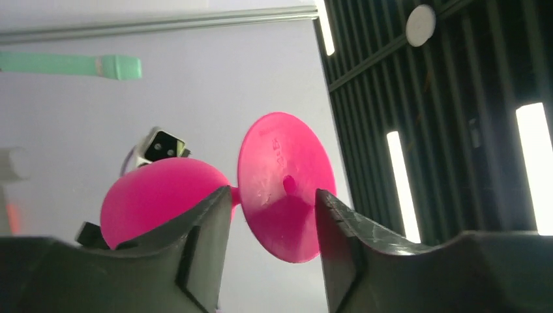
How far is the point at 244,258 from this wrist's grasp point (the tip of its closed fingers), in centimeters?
75.0

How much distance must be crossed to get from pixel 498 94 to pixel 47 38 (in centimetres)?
202.9

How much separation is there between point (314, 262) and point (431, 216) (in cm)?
165.7

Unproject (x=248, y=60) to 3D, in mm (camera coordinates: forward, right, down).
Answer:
(887, -90, -305)

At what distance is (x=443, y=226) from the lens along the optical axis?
2.043 metres

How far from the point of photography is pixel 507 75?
4.793 ft

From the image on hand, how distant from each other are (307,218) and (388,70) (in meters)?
2.416

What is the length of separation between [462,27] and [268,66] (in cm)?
142.7

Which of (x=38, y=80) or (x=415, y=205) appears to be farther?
(x=415, y=205)

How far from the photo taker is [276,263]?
86.6cm

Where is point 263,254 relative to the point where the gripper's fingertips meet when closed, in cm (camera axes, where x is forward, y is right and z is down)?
(70.5, -3.8, 27.8)

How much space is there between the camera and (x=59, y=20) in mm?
716

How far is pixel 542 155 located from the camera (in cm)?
134.5

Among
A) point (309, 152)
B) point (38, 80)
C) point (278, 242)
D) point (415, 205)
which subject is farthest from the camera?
point (415, 205)

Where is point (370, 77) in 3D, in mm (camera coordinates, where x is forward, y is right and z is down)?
(2499, 838, -711)

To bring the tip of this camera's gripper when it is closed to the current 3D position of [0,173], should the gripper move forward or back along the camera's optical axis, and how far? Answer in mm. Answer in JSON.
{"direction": "forward", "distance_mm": 256}

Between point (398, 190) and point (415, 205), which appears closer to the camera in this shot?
point (415, 205)

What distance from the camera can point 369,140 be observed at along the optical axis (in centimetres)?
269.5

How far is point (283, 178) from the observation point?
14.0 centimetres

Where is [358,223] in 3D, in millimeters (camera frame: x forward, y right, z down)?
(91, 27, 22)

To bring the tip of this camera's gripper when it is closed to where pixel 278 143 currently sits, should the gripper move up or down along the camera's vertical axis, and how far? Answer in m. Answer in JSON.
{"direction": "up", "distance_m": 0.025}

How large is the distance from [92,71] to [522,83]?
1.880 metres

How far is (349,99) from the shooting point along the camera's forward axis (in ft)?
9.425

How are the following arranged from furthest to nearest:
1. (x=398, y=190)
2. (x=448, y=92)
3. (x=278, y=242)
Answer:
(x=398, y=190) > (x=448, y=92) > (x=278, y=242)

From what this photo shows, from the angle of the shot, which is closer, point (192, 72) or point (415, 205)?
point (192, 72)

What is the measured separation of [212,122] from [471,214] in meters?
1.846

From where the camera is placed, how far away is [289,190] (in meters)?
0.141
